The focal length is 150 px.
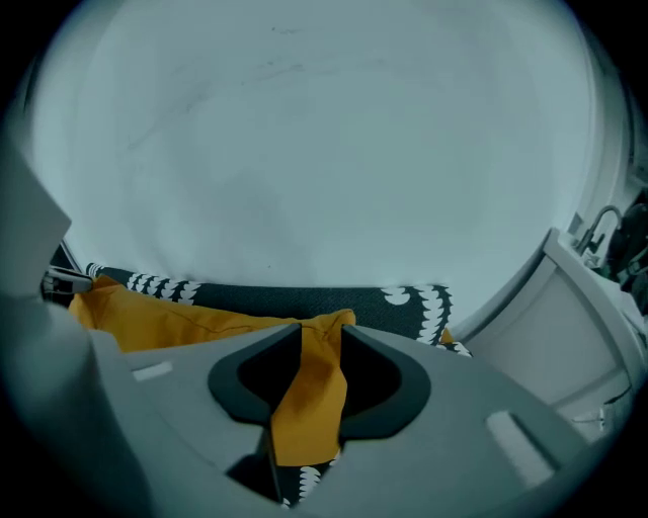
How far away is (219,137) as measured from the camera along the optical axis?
0.415 ft

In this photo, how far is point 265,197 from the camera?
6.72 inches

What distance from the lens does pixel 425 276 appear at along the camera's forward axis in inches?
9.31

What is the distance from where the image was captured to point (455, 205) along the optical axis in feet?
0.540

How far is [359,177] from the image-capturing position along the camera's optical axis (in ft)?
0.511

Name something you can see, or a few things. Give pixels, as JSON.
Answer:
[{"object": "cushion", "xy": [303, 405]}]

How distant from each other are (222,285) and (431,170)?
365 millimetres

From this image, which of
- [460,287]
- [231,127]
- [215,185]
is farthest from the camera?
[460,287]

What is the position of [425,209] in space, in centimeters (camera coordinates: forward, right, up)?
(17.2, 12.9, 5.9)

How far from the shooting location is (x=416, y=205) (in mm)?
170

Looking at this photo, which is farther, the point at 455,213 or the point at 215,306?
the point at 215,306

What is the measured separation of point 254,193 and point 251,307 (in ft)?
0.570

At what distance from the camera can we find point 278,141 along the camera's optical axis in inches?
5.30

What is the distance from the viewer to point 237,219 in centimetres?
18.6

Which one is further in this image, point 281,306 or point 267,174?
point 281,306

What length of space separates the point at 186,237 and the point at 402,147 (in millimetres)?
332

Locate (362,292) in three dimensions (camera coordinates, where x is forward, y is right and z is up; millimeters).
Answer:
(234, 60, -59)

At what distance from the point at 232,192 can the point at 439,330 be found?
0.398 meters
